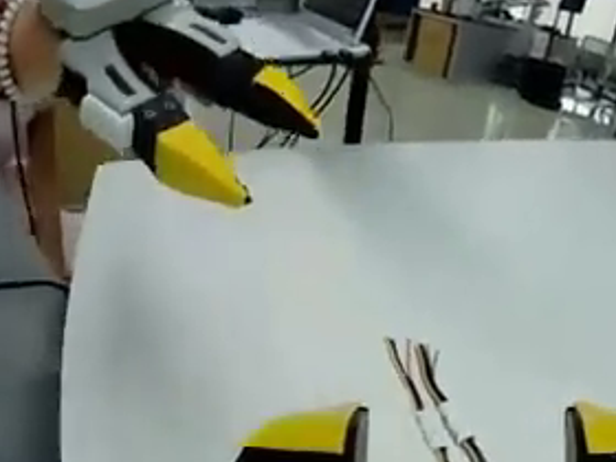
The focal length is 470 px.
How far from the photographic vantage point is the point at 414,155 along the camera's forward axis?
2.314 feet

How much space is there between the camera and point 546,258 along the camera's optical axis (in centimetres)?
46.1

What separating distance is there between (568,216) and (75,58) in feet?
1.926

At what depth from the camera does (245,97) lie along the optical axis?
0.239 meters

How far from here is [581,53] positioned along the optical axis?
4.685 meters

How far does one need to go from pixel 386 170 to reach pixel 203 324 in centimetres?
38.1

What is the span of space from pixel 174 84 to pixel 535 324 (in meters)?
0.340

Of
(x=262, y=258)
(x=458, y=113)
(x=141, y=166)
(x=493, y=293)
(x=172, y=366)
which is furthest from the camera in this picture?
(x=458, y=113)

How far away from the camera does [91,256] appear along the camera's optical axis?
1.405 feet

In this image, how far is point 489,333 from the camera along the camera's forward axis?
358 millimetres

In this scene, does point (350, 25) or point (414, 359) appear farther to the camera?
point (350, 25)

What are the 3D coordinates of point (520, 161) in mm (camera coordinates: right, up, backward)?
(355, 118, -723)

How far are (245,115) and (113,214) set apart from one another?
32.0 centimetres

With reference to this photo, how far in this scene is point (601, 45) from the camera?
4.575 m

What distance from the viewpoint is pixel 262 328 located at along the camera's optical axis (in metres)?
0.361

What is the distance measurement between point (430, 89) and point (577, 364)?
4434 mm

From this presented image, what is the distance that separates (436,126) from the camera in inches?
133.58

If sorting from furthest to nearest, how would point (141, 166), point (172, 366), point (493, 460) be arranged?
point (141, 166), point (172, 366), point (493, 460)

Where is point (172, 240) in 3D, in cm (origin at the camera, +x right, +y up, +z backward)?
(-13.9, -1.1, -46.0)

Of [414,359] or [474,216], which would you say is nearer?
[414,359]

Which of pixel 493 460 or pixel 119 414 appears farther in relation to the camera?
pixel 119 414

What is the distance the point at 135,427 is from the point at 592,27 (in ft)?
21.253

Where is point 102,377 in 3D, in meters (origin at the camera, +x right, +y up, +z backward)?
(-0.156, -0.103, -0.305)
